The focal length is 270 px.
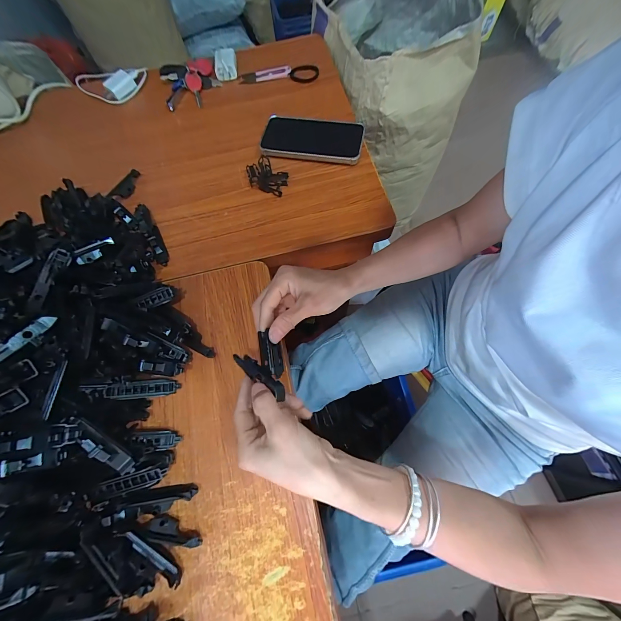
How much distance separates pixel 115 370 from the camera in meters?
0.313

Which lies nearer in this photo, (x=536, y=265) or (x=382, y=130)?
(x=536, y=265)

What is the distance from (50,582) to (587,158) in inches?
21.75

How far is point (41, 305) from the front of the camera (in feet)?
1.000

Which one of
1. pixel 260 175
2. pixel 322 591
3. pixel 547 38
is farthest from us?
pixel 547 38

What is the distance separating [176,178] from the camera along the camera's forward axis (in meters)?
0.452

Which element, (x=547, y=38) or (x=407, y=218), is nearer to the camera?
(x=407, y=218)

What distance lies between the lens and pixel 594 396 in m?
0.193

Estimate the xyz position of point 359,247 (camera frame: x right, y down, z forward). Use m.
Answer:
(0.080, -0.103, 0.442)

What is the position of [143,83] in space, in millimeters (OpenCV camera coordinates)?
(-336, -456, 539)

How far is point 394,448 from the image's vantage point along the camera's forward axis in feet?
1.519

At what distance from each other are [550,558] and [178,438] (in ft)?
1.180

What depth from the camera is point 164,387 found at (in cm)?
32.9

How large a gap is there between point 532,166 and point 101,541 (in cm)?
52.7

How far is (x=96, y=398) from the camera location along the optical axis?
31.3 centimetres

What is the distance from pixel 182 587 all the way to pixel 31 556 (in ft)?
0.449

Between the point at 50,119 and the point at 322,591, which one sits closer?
the point at 322,591

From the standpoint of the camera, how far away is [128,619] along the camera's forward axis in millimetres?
258

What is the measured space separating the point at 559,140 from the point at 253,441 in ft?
1.140

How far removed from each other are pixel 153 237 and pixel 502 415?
0.549m

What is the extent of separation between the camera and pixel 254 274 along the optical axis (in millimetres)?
380

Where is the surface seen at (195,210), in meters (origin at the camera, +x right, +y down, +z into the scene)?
(-0.182, -0.160, 0.426)

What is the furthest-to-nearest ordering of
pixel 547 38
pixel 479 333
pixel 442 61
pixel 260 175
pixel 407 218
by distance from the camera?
1. pixel 547 38
2. pixel 407 218
3. pixel 442 61
4. pixel 260 175
5. pixel 479 333
